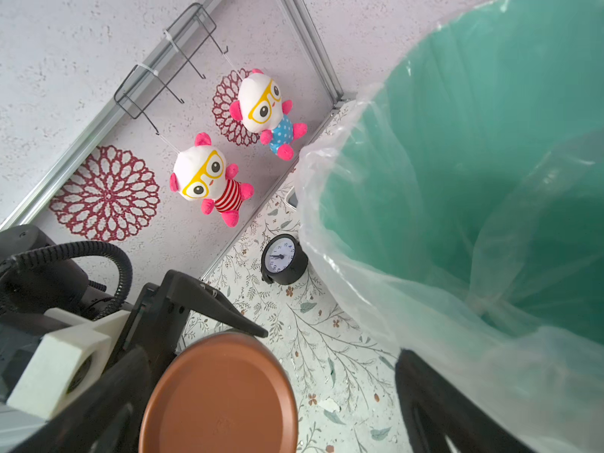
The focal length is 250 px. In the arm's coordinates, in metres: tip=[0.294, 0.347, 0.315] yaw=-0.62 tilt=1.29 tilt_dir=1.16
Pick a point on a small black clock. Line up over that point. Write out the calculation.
Small black clock: pixel (283, 258)
Going straight down, the gripper lands at: (438, 441)
Error right in the picture ≈ -0.160 m
Error up in the picture ≈ 0.258 m
Picture right, in the arm's axes = (cos(yaw), sin(yaw)) = (cos(-0.62), sin(-0.62)) = (0.814, -0.581)
Picture up, in the arm's axes = (-sin(yaw), cos(yaw)) = (0.581, 0.814)
Move = error right * picture right + error up * picture up = -0.160 * (0.814, -0.581) + 0.258 * (0.581, 0.814) = (0.020, 0.303) m
Goal = tip + move = (0.294, 0.347) + (0.020, 0.303) = (0.314, 0.650) m
Length of the move = sqrt(0.020^2 + 0.303^2) = 0.304 m
Already lined up (within 0.02 m)? 0.304 >= 0.02, so no
